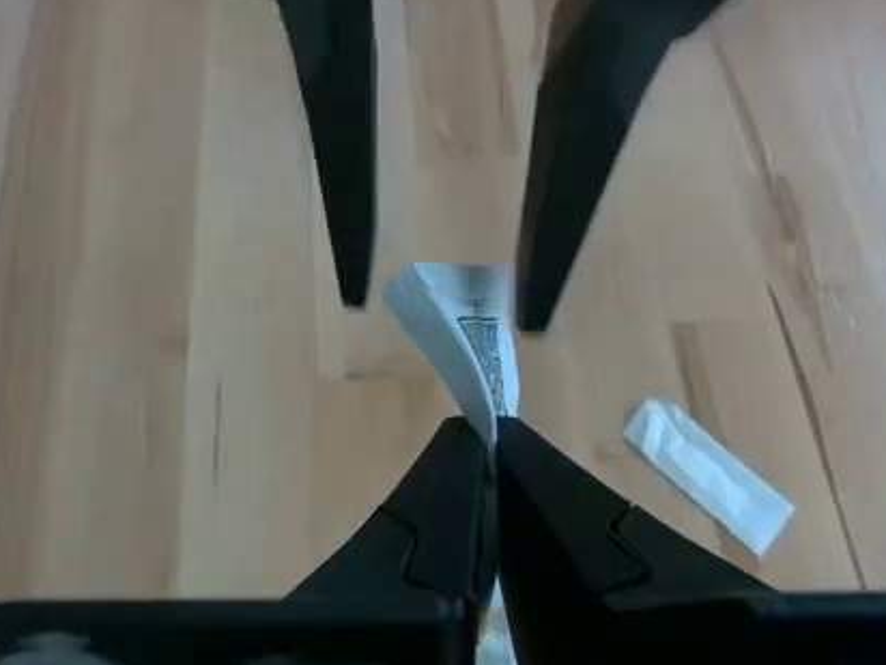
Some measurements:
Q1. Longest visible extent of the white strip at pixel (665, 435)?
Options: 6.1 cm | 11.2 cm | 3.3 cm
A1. 6.1 cm

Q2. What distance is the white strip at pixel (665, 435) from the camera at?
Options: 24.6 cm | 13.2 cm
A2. 24.6 cm

